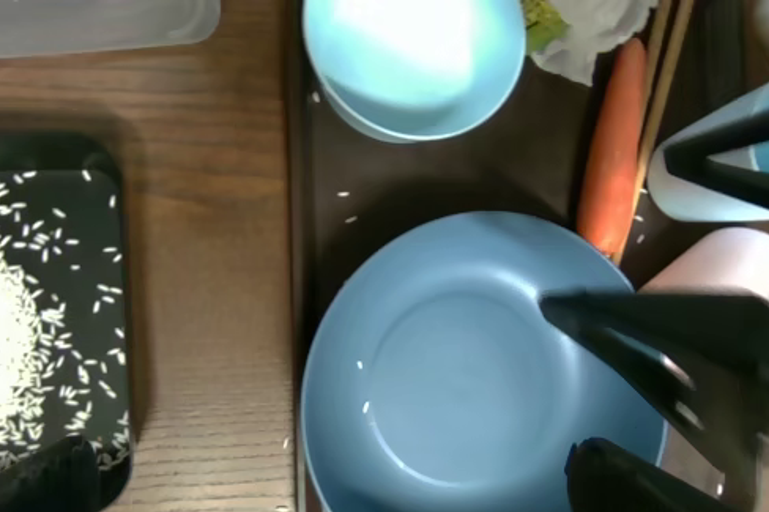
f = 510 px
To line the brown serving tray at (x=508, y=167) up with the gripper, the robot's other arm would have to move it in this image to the left.
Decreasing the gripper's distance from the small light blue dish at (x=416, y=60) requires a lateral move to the right.
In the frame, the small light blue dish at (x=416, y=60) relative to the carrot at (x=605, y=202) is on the left.
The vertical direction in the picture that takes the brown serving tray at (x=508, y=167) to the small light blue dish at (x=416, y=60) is up.
